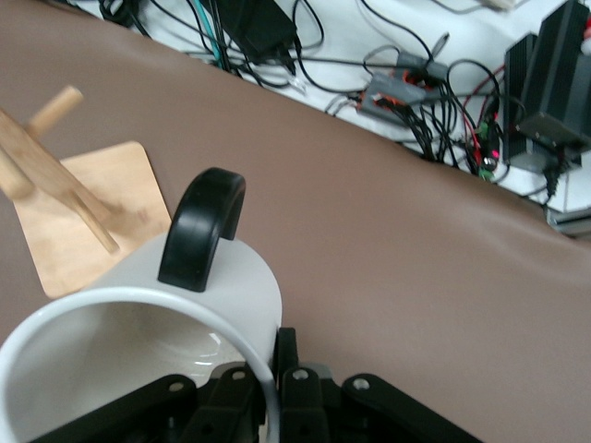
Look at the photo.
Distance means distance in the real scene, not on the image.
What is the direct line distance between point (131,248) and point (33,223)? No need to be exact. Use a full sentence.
The direct distance between point (131,248) and point (33,223) works out to 11 centimetres.
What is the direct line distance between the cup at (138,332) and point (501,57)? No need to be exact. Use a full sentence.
The direct distance between the cup at (138,332) and point (501,57) works out to 81 centimetres.
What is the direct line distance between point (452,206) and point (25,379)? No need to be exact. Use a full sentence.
The direct distance between point (452,206) and point (25,379) works out to 60 centimetres.
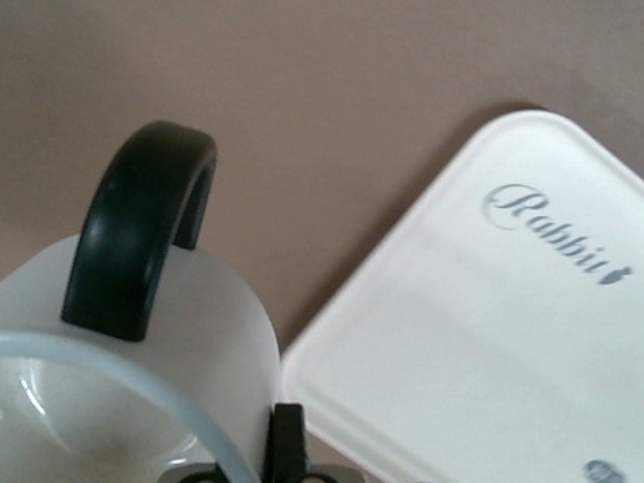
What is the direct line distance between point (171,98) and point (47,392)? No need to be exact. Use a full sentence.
The direct distance between point (171,98) and point (47,392) works out to 17 centimetres.
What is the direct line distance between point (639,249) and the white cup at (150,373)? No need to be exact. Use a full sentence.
The direct distance between point (639,249) and the white cup at (150,373) works out to 29 centimetres.
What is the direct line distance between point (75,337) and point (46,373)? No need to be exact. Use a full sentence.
The direct distance between point (75,337) and point (46,373) works out to 10 centimetres.
